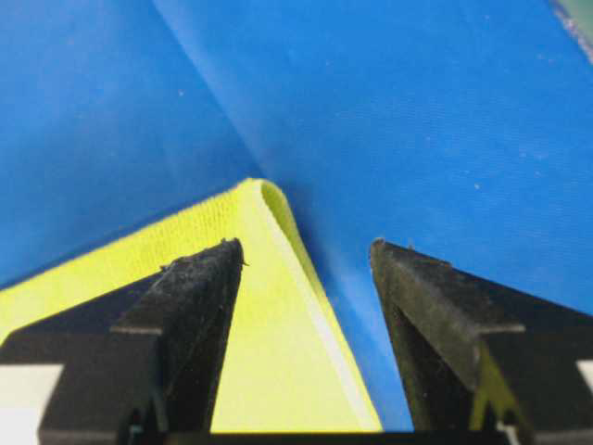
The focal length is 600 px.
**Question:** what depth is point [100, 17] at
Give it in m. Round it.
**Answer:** The z-distance from the camera to point [100, 17] is 0.28m.

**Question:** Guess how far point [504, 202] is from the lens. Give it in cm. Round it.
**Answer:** Point [504, 202] is at a depth of 27cm.

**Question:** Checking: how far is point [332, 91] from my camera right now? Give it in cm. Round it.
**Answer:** Looking through the camera, point [332, 91] is about 28cm away.

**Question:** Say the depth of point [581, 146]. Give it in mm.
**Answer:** From the lens, point [581, 146] is about 276mm away.

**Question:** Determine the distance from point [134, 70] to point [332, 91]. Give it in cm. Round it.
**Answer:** In the real scene, point [134, 70] and point [332, 91] are separated by 9cm, point to point.

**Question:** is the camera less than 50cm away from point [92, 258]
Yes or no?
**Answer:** yes

